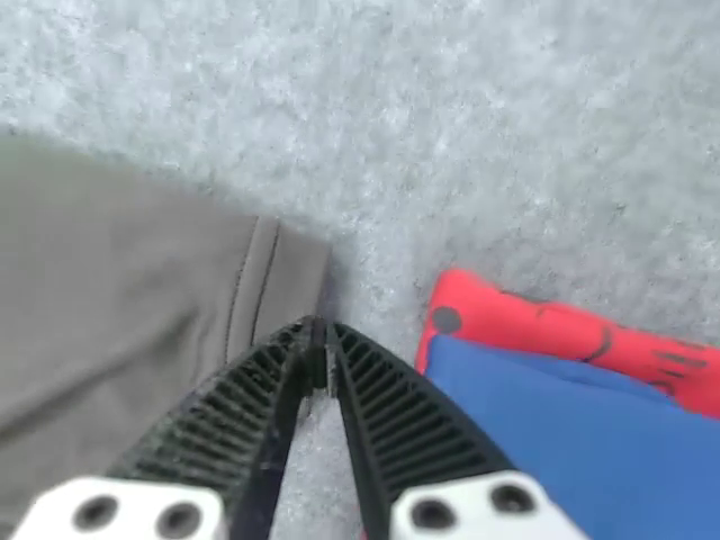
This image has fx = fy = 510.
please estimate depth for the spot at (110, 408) 17.8 centimeters.
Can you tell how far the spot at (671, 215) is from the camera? 18.2 centimeters.
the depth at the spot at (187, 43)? 16.4 centimeters.
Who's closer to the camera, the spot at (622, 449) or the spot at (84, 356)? The spot at (622, 449).
